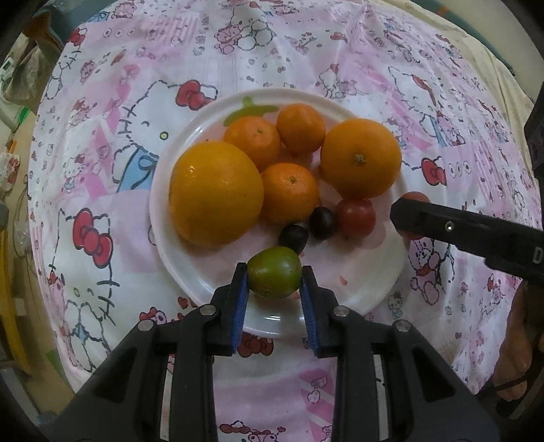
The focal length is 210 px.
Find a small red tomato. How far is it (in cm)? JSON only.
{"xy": [355, 217], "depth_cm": 13.9}
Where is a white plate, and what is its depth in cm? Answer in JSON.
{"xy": [176, 258], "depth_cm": 11.6}
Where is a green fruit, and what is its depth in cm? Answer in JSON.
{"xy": [273, 276], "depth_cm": 10.4}
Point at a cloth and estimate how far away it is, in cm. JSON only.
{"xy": [102, 170], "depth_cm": 12.5}
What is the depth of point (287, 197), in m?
0.127
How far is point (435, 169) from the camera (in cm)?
16.5
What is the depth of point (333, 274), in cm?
14.5
